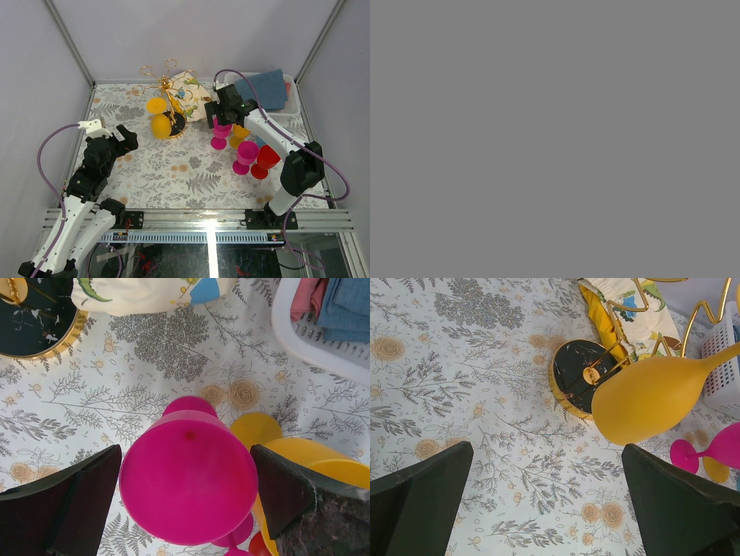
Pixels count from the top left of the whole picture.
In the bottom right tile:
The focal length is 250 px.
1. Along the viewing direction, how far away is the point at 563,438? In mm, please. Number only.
417
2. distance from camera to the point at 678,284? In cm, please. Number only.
61.8
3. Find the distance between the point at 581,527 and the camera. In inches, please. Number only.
15.0
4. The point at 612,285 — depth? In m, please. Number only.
0.504
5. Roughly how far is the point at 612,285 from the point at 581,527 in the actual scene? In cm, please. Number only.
45.7
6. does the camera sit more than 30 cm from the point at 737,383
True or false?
true
